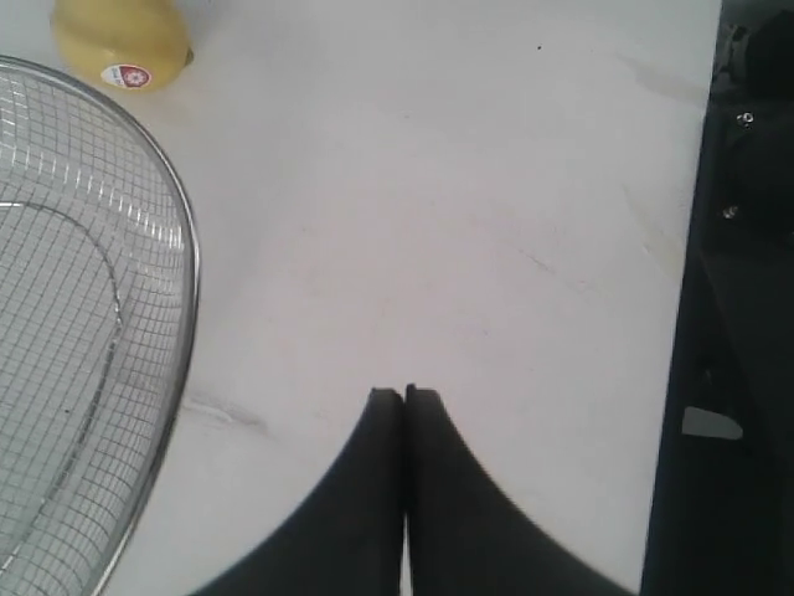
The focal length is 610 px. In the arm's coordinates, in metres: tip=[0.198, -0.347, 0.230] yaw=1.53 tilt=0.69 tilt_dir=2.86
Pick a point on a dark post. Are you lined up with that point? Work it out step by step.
Dark post: at (720, 349)
Going straight down, the gripper lands at: (322, 451)
Gap right in the image ~ 0.228 m
Gap up in the image ~ 0.057 m
Image right, in the arm's axes = (cos(yaw), sin(yaw)) = (cos(1.53), sin(1.53)) = (0.041, 0.999)
Image up, in the arm's axes = (-sin(yaw), cos(yaw)) = (-0.999, 0.041)
Move = gap right * image right + gap up * image up = 0.228 * (0.041, 0.999) + 0.057 * (-0.999, 0.041) = (-0.048, 0.230) m
New position = tip + move = (0.198, -0.347) + (-0.048, 0.230) = (0.150, -0.117) m
Length of the move = sqrt((-0.048)**2 + 0.230**2) = 0.235 m
Lined up (within 0.02 m)? 0.235 >= 0.02, so no
